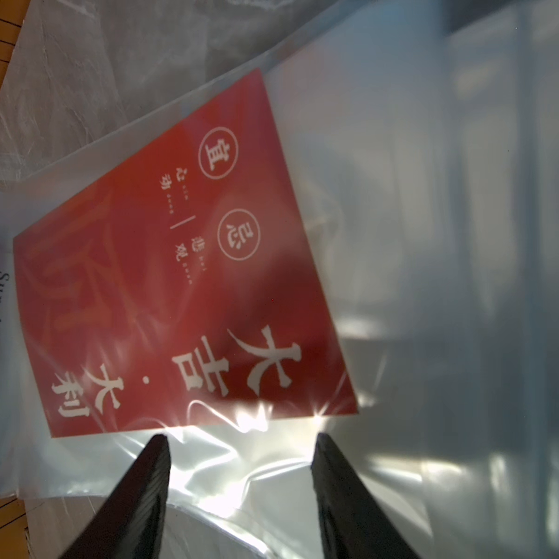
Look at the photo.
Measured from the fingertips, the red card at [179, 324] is 4.9 cm away.
